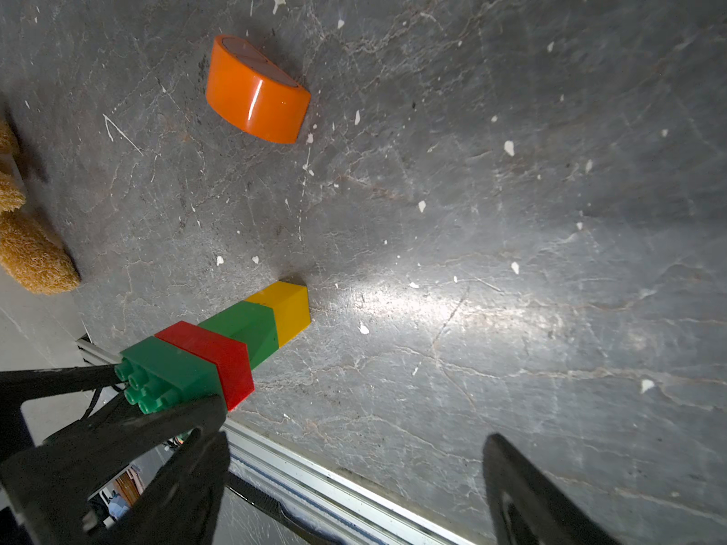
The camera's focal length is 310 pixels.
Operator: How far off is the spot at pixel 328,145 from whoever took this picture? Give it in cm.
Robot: Roughly 19.7cm.
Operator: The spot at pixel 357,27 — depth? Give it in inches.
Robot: 6.5in, roughly.
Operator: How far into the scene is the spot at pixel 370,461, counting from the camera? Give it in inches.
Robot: Approximately 10.8in.
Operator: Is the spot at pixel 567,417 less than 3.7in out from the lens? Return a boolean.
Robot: false
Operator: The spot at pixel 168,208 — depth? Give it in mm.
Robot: The camera is 309mm from the spot at pixel 168,208.
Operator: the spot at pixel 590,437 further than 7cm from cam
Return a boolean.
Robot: true
